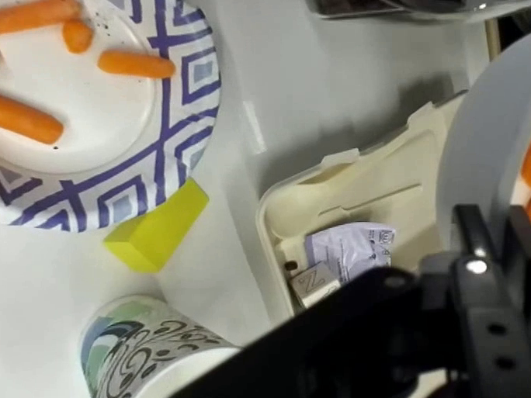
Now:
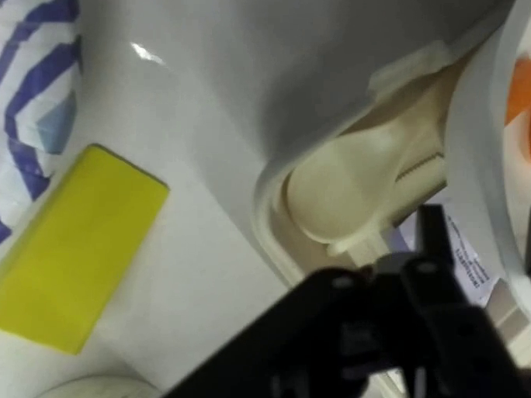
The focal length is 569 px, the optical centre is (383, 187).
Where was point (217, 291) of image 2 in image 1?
[216, 260]
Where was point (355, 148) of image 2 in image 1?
[303, 192]
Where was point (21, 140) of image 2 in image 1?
[182, 161]
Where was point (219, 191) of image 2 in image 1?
[230, 205]
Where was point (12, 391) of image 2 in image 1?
[106, 293]
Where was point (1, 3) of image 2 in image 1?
[184, 104]
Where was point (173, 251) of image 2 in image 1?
[201, 232]
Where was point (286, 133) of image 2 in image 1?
[268, 181]
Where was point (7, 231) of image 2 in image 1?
[165, 199]
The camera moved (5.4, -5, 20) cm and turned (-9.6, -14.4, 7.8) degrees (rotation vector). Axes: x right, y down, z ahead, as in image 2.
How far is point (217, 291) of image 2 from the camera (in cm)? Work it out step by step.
Match in image 1: (216, 260)
Lens distortion: small
With the camera's turn undone = (216, 260) rotated by (9.6, 14.4, -7.8) degrees = (369, 175)
Shift in x = 369 - 217 = 152 px
Pixels from centre = 369 - 383 = -14 px
Depth = (focal length · move right - pixels from centre · move ahead) / shift = (569 · 5.4 - (-14) · 20) / 152 = (3072.6 - (-280)) / 152 = 3352.6 / 152 = 22.1 cm
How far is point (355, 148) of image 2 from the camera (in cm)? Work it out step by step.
Match in image 1: (303, 192)
Lens distortion: small
With the camera's turn undone = (303, 192) rotated by (9.6, 14.4, -7.8) degrees = (441, 97)
Shift in x = 441 - 355 = 86 px
Pixels from centre = 441 - 383 = 58 px
Depth = (focal length · move right - pixels from centre · move ahead) / shift = (569 · 5.4 - 58 · 20) / 86 = (3072.6 - 1160) / 86 = 1912.6 / 86 = 22.2 cm
